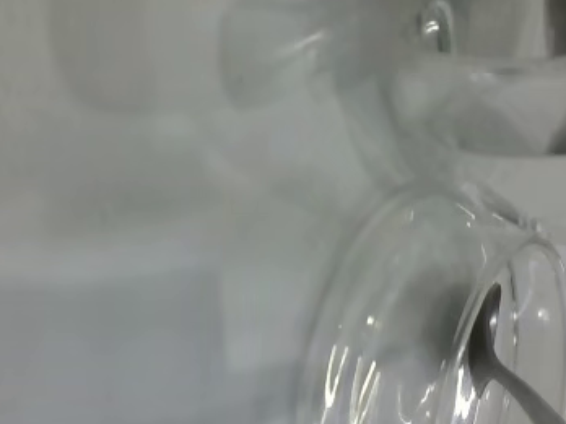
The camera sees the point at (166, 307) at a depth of fifteen centimetres.
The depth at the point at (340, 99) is eighteen centimetres.
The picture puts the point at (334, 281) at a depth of nineteen centimetres.
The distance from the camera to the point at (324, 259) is nineteen centimetres.
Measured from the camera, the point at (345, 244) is nineteen centimetres away.
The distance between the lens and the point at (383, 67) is twenty centimetres.
